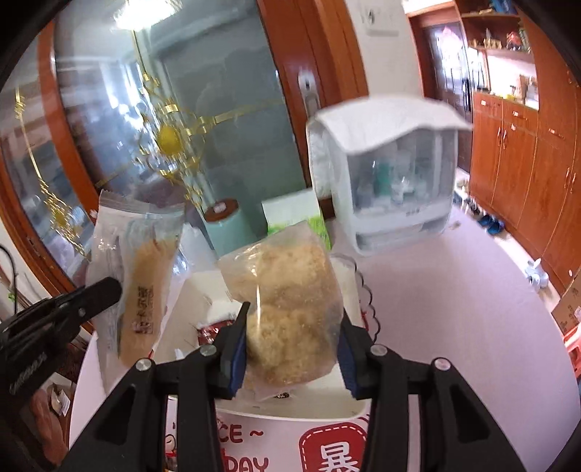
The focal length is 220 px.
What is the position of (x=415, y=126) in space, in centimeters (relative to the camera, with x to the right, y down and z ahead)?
(19.7, -19.6, 27.2)

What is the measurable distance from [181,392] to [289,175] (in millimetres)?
550

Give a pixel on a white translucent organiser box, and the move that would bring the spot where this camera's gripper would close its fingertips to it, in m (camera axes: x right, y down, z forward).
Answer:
[395, 174], offset (0.188, -0.174, 0.227)

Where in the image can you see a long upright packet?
[142, 275]

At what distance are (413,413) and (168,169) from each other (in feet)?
2.320

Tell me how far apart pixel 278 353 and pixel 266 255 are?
0.179 feet

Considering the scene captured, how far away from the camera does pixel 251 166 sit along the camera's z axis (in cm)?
52.2

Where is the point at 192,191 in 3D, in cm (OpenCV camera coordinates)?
(-26.2, -15.5, 53.5)

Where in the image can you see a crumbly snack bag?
(286, 309)

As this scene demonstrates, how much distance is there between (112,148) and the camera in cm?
41.1

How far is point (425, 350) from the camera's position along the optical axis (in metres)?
0.274

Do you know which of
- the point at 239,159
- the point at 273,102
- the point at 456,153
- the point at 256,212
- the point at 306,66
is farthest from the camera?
the point at 256,212

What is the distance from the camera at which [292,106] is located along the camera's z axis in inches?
16.72

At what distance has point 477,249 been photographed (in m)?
0.379

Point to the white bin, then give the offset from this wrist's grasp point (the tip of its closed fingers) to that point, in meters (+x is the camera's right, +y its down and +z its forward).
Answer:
(290, 412), offset (-0.002, 0.187, 0.117)

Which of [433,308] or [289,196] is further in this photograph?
[289,196]

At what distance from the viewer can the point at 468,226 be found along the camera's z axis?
17.15 inches

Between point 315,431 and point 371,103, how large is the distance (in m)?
0.505

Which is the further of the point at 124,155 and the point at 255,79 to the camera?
the point at 124,155

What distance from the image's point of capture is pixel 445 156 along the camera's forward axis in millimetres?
321

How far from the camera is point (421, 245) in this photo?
1.440 ft
